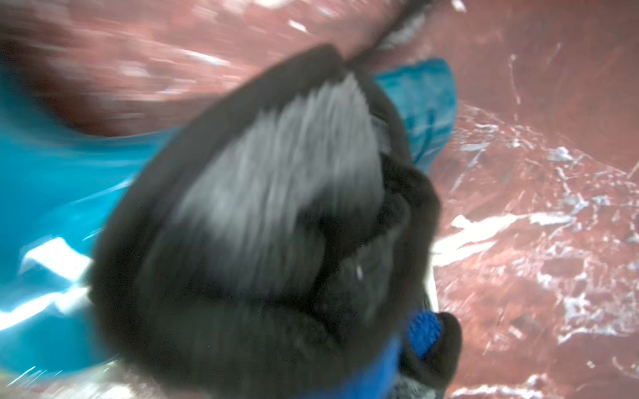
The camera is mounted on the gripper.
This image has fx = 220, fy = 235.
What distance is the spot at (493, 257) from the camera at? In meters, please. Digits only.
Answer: 0.132
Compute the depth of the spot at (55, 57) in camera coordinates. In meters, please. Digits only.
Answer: 0.133
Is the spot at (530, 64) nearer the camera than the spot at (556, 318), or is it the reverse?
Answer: spot at (530, 64)
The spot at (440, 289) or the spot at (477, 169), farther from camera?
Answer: spot at (440, 289)
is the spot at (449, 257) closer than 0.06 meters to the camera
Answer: No
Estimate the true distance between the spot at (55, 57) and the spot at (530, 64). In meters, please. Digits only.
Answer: 0.259
